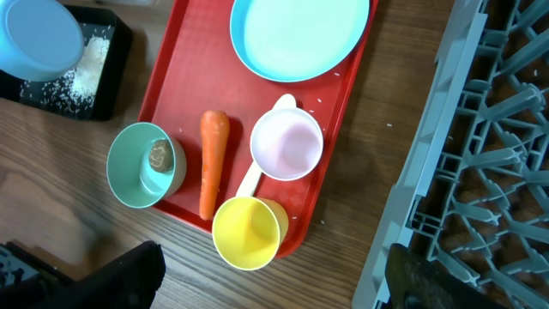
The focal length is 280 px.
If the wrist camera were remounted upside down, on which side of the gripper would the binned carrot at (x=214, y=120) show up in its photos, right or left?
Right.
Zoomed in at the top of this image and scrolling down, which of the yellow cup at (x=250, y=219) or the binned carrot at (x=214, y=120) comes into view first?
The binned carrot.
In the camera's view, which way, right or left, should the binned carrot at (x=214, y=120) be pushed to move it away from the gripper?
Left.
